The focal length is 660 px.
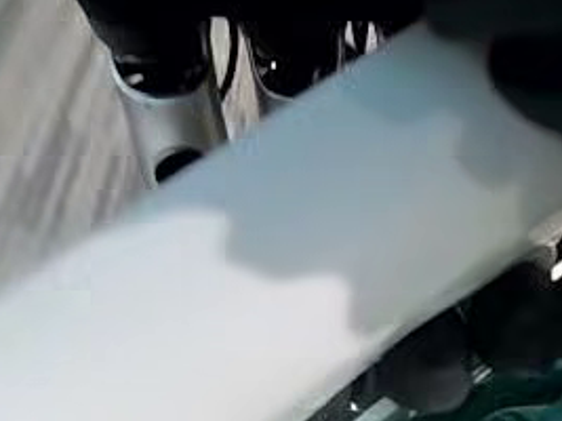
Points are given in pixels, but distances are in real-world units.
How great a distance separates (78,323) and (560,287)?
0.258 feet

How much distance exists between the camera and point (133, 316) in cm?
6.9

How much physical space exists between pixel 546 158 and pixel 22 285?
2.33 inches

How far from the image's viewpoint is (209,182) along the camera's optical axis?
0.235 ft

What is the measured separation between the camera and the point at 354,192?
7.2 cm

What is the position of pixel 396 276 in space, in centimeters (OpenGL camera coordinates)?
(1.3, -0.8, -7.5)

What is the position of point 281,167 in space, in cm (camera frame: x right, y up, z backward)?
(0.0, 0.5, -7.2)

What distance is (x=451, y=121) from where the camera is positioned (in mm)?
74

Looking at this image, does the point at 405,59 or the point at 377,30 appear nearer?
the point at 405,59

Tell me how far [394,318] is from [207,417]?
0.95 inches

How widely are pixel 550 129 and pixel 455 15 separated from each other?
0.053ft

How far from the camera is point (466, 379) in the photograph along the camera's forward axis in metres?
0.100

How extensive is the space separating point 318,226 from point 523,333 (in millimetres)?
44

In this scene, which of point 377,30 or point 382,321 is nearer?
point 382,321

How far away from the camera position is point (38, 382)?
6.7 centimetres

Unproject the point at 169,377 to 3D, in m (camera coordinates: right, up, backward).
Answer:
(-0.012, -0.018, -0.069)

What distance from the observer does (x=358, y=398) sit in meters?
0.111

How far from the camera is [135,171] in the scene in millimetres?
993

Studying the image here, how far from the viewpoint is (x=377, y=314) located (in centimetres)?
7.5
